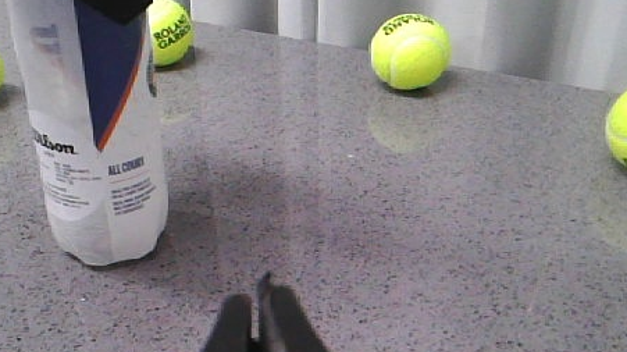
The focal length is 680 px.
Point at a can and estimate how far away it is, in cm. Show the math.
Position in the image: (86, 66)
Endpoints: (29, 123), (156, 99)
Apparent size = √((156 − 29)² + (123 − 99)²) = 129 px
Physical size ≈ 7.0 cm
Depth = focal length × physical size ÷ apparent size = 680 × 7.0 ÷ 129 = 36.9 cm
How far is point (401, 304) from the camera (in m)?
0.39
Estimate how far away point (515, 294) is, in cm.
39.4
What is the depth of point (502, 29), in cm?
64.2
